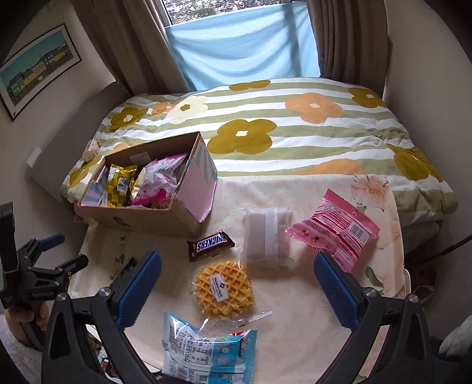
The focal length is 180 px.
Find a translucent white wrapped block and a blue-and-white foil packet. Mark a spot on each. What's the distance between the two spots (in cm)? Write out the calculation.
Translucent white wrapped block: pixel (267, 236), depth ≈ 25.4 cm
Blue-and-white foil packet: pixel (206, 351), depth ≈ 16.7 cm
Offset across the image ≈ 16.1 cm
Depth offset = 25.4 - 16.7 = 8.7 cm
Total distance = √(offset across the image² + depth offset²) = √(16.1² + 8.7²) = 18.3 cm
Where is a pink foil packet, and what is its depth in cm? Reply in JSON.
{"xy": [333, 229], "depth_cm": 21.0}
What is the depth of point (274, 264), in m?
0.25
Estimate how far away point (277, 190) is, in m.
0.33
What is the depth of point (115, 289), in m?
0.06
